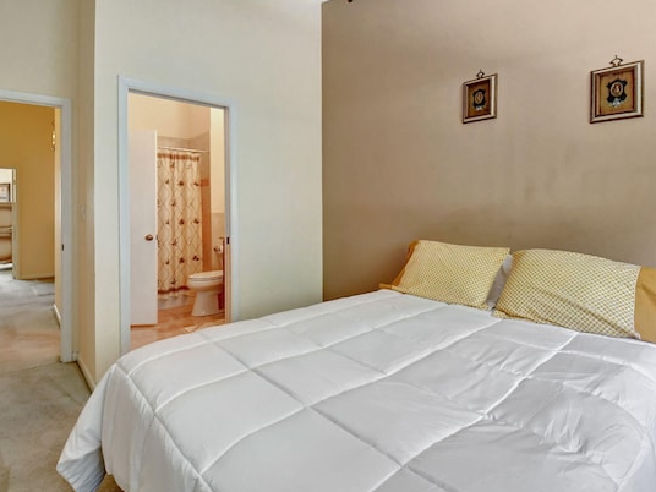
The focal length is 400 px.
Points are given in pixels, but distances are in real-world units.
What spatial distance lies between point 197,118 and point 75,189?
9.26ft

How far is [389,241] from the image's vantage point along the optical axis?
3.16 metres

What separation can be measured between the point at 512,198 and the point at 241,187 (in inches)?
77.0

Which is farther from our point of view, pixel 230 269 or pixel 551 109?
pixel 230 269

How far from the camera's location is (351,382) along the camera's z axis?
1.22 m

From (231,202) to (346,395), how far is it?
225 centimetres

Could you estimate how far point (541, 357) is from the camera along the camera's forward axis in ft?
4.76

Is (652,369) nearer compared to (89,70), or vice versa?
(652,369)

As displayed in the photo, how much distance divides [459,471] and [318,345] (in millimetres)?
832

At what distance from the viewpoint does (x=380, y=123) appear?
318 centimetres

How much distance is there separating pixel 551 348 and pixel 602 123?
4.41 feet

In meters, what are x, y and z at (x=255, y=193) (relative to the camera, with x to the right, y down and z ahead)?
(-0.59, -0.42, 3.22)

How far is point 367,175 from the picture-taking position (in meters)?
3.30

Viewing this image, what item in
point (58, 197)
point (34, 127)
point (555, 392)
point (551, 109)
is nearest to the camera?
point (555, 392)

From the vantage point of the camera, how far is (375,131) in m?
3.22

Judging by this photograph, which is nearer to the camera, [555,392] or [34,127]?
[555,392]

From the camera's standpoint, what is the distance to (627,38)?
2050 mm

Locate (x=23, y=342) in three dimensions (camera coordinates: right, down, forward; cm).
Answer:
(-284, 90, 370)

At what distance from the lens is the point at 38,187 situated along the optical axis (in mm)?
6786

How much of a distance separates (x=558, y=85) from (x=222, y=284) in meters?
3.60

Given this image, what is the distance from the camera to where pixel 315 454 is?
841mm

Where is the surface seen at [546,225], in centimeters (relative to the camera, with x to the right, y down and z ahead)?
(129, -12, 232)

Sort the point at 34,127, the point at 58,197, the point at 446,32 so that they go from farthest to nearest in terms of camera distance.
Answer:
the point at 34,127, the point at 58,197, the point at 446,32
